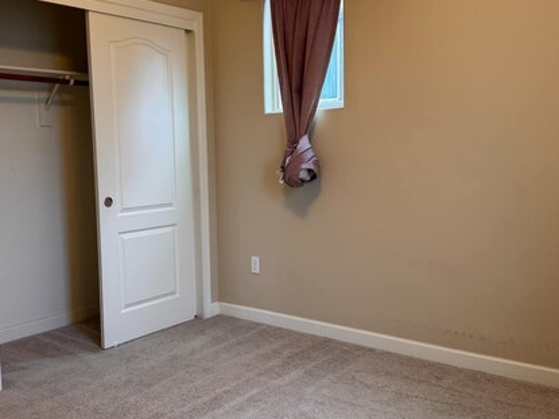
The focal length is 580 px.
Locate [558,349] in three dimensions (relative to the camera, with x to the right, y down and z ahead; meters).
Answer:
(1.36, 0.69, 2.94)

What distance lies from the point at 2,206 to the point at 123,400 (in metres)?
1.61

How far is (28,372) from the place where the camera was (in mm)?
3136

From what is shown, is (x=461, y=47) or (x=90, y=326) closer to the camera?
(x=461, y=47)

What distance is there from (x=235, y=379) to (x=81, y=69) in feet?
7.86

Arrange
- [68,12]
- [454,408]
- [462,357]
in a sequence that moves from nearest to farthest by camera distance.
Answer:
[454,408]
[462,357]
[68,12]

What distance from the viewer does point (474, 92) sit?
3036 millimetres

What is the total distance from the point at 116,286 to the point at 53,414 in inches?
39.8

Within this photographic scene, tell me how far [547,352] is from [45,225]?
10.2ft

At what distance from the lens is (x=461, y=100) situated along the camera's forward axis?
121 inches

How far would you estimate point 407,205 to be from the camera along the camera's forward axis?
10.9 feet

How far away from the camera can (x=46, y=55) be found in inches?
149

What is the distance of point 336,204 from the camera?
3586mm

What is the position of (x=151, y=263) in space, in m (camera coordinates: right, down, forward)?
(-0.84, 0.35, 3.76)

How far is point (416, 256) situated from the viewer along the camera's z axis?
333 centimetres

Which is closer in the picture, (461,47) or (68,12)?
(461,47)

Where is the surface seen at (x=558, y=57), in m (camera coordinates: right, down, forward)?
(1.31, -0.72, 2.80)

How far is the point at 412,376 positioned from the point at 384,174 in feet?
3.65

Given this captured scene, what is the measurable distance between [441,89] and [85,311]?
2.86 meters

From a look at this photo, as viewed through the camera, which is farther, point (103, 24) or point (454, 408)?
point (103, 24)

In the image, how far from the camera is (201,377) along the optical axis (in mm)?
3063

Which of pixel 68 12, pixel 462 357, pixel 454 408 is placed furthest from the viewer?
pixel 68 12

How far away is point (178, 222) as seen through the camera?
12.9ft
